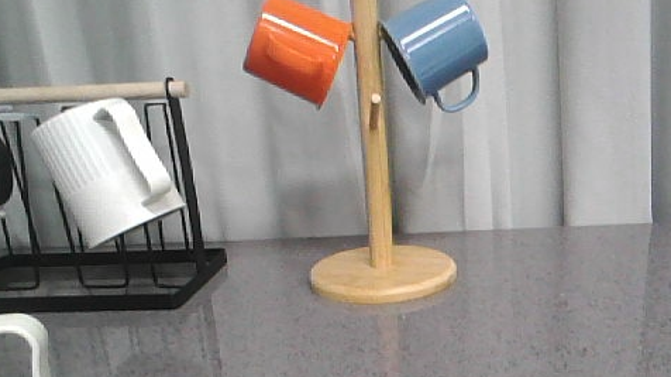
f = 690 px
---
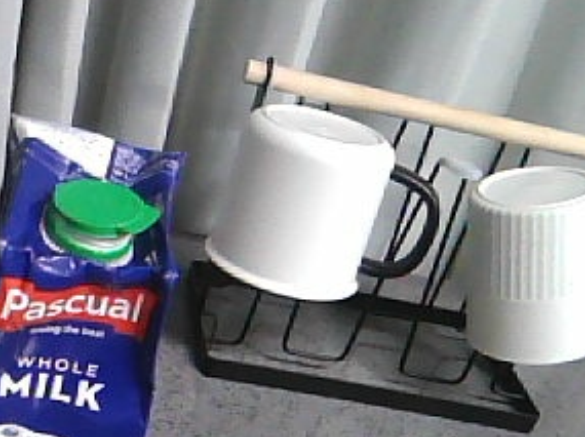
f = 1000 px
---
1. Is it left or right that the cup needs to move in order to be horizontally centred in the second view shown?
left
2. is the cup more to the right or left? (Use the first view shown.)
left
